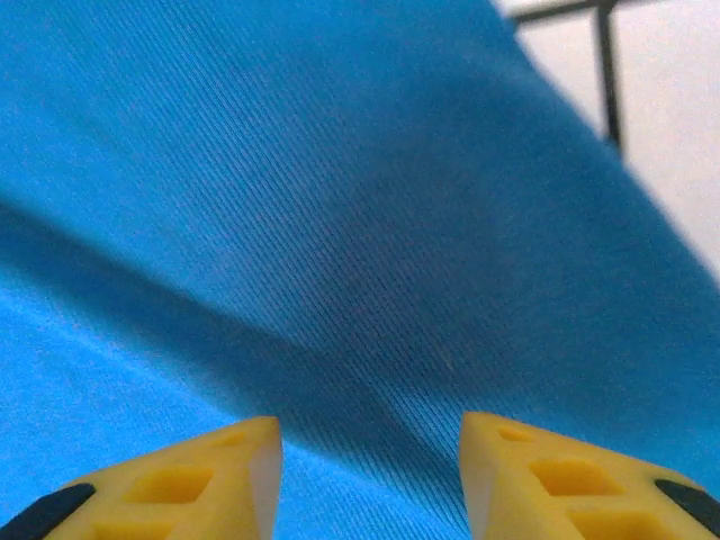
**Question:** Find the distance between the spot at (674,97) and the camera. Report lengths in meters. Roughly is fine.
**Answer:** Around 0.10 meters.

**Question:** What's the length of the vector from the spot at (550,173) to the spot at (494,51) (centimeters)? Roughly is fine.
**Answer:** Around 3 centimeters.

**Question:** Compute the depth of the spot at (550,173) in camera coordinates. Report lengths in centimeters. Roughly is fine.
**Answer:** Around 10 centimeters.

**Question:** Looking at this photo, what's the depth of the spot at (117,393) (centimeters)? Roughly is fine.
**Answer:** Around 13 centimeters.

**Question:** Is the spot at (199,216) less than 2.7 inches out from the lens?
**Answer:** No.

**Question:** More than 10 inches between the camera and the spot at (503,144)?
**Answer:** No.

